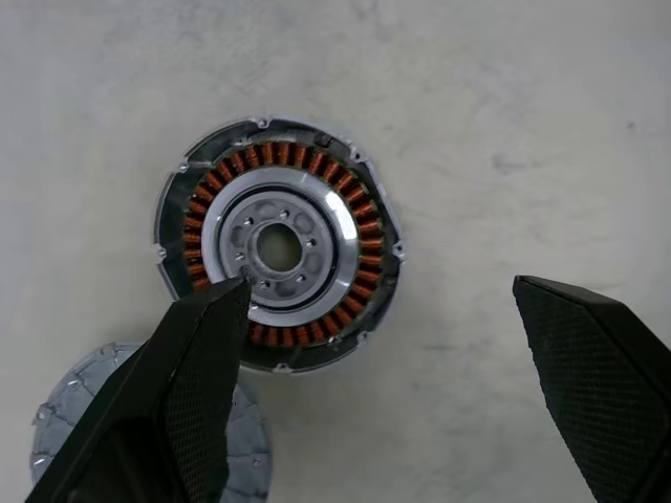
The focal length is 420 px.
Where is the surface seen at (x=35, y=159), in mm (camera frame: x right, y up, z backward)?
(-122, 39, -165)

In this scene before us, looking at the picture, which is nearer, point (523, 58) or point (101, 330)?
point (523, 58)

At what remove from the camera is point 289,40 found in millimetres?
141

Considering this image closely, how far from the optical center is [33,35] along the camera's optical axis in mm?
156

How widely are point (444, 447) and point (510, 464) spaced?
0.078 feet

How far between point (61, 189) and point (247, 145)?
8.2 cm

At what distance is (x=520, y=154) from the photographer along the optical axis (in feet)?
0.443

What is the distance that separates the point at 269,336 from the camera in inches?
6.17

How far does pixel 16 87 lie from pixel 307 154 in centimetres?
12.2

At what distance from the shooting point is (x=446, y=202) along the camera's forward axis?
14.2 cm

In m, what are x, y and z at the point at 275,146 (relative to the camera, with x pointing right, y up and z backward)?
(-0.022, 0.039, -0.149)

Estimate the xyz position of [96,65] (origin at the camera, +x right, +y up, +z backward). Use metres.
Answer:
(-0.091, 0.072, -0.154)

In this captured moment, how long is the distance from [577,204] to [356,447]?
11.9cm

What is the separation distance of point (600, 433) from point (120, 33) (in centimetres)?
18.7

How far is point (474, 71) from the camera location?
133mm

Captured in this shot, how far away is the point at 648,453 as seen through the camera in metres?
0.059

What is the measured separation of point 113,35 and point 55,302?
4.44 inches

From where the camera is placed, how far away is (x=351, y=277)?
150 millimetres

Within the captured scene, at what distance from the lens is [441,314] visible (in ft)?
0.483
